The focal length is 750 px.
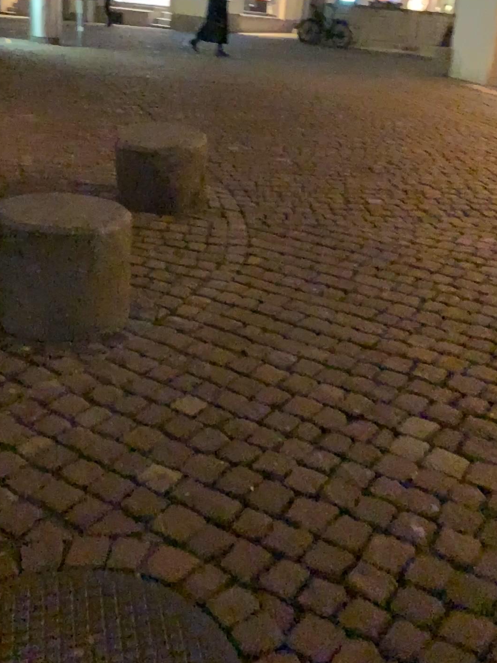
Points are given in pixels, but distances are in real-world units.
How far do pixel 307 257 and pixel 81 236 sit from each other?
1349mm

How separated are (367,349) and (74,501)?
1.27 metres

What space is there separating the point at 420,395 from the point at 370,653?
1081mm

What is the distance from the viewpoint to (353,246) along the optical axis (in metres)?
3.78

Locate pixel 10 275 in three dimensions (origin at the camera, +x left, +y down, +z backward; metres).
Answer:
(0.84, -0.20, -2.60)

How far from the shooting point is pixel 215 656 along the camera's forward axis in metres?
1.49

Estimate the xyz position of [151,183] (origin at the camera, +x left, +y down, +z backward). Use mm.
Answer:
(500, -765, -3828)

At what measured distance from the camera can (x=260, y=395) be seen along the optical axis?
242 cm

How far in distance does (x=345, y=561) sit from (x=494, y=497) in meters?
0.49

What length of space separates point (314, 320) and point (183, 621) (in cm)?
158

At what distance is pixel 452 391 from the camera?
8.14ft

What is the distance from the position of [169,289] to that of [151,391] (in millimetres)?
854

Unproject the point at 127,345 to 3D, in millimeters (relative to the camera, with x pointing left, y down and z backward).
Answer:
(437, 51, -2690)

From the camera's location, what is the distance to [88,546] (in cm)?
175

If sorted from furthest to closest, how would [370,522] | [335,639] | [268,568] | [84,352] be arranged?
[84,352] > [370,522] > [268,568] > [335,639]

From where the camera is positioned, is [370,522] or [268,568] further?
[370,522]

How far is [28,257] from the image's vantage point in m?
2.55

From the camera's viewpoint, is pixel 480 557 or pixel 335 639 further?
pixel 480 557

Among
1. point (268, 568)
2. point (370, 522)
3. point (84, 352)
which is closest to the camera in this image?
point (268, 568)

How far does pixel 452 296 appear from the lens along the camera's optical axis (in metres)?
3.23

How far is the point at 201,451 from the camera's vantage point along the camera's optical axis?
83.6 inches

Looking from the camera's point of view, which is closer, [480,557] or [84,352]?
[480,557]

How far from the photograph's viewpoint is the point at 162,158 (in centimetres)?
392
